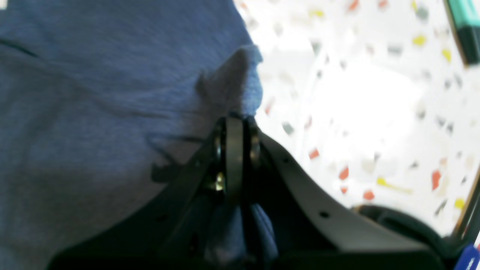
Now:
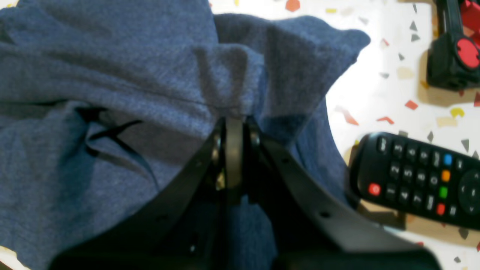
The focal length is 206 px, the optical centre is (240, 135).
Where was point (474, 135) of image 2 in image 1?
out of view
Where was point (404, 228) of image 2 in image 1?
out of view
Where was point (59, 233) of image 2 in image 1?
out of view
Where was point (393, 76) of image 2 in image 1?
out of view
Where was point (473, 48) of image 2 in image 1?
out of view
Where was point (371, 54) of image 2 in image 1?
out of view
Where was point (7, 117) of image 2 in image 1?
out of view
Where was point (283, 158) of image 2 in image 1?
on the gripper
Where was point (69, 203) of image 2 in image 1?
out of view
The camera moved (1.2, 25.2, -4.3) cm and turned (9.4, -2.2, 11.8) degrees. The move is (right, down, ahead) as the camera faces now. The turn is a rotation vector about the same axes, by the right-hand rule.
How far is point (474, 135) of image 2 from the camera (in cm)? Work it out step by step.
Same point in image 1: out of view, so can't triangulate
Estimated depth ≈ 15.7 cm
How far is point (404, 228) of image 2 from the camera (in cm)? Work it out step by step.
Same point in image 1: out of view, so can't triangulate
Estimated depth ≈ 14.7 cm
